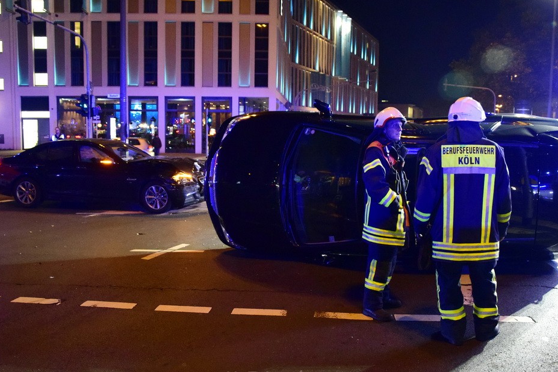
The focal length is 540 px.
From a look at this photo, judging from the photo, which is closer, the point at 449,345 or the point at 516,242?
the point at 449,345

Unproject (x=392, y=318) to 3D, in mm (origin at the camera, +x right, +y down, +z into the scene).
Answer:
(1007, 1170, 4740)

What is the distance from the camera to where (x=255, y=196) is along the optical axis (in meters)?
6.31

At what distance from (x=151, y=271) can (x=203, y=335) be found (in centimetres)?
226

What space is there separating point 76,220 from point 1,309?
522 centimetres

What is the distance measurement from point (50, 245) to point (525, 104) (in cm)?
2810

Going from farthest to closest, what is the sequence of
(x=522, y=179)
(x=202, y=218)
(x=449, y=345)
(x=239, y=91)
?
1. (x=239, y=91)
2. (x=202, y=218)
3. (x=522, y=179)
4. (x=449, y=345)

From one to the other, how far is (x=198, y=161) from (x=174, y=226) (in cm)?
363

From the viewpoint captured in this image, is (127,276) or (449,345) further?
(127,276)

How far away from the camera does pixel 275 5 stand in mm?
39882

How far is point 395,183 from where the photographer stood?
15.2 ft

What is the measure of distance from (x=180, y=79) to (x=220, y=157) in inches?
1389

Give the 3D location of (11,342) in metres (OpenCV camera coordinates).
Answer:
(-2.14, 1.25, 4.30)

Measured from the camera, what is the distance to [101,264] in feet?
22.3

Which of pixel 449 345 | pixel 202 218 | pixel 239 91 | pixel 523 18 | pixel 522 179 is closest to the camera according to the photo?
pixel 449 345

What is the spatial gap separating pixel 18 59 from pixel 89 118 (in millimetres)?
22707

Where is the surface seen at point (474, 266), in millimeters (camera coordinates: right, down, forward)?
(1489, 612, 4074)

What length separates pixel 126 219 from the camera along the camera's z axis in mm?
10346

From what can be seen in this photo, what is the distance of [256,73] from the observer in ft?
132

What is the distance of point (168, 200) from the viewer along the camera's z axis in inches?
434

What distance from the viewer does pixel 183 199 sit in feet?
36.5

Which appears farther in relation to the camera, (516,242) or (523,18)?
(523,18)

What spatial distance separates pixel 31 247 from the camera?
7814 mm
